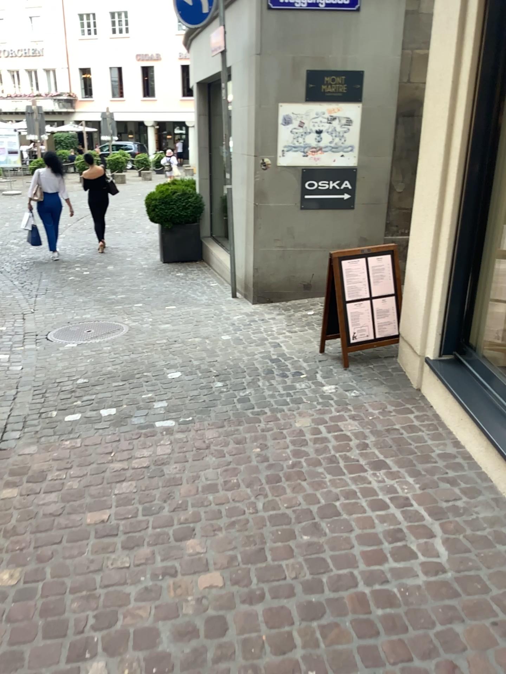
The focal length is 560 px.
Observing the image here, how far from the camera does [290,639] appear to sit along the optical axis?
1781 mm

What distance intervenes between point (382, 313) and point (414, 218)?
0.79m

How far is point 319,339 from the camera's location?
4371 mm

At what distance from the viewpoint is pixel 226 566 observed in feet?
7.02

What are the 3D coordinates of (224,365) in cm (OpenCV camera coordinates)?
(-21, 27, 420)

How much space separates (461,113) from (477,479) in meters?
1.96

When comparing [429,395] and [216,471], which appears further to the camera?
[429,395]

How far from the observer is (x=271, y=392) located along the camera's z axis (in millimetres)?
3742

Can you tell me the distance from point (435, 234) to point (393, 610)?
2314mm

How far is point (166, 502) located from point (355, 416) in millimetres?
1324

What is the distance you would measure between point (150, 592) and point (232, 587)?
29 cm

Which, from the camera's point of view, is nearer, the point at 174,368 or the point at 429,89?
the point at 429,89

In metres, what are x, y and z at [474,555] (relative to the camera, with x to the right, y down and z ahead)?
(0.85, 0.86, 2.13)

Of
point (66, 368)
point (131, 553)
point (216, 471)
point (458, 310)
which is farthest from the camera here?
point (66, 368)

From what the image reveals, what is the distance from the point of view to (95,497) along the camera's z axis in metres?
2.63

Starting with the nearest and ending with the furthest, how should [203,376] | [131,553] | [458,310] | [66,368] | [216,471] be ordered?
[131,553], [216,471], [458,310], [203,376], [66,368]

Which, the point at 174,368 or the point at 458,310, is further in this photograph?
the point at 174,368

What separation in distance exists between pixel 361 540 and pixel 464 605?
0.46 meters

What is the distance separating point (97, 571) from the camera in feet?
7.00

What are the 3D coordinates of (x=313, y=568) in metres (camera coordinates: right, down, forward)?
(0.23, 0.90, 2.10)

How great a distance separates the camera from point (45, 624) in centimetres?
189

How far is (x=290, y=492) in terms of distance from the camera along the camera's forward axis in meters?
2.61

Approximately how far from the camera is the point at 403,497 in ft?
8.26
